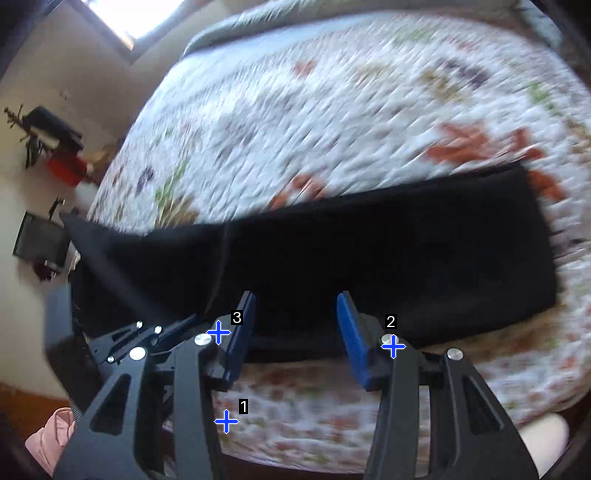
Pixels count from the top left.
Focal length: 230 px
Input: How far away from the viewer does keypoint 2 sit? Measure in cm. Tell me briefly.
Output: Close to 7.2 cm.
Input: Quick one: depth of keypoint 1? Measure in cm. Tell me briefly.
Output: Around 15.8 cm.
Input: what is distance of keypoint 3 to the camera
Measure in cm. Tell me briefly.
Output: About 8.7 cm.
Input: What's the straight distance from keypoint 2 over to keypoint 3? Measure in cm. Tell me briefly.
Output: Just about 7.0 cm.
